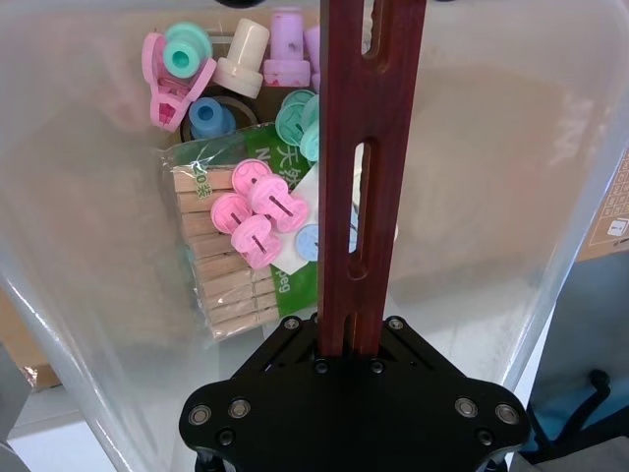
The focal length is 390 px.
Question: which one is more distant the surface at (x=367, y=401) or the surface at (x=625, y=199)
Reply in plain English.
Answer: Given the surface at (x=367, y=401) and the surface at (x=625, y=199), the farther one from the lens is the surface at (x=625, y=199).

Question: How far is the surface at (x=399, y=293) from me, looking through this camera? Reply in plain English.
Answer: From the lens, the surface at (x=399, y=293) is about 370 mm away.

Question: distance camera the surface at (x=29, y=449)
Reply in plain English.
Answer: The distance from the camera to the surface at (x=29, y=449) is 310 mm.

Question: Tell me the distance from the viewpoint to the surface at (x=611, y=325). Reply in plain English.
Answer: In this image, the depth of the surface at (x=611, y=325) is roughly 1363 mm.

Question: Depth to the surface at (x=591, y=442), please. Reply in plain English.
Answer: The distance between the camera and the surface at (x=591, y=442) comes out to 1054 mm.

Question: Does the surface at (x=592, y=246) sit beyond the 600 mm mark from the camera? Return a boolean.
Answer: false

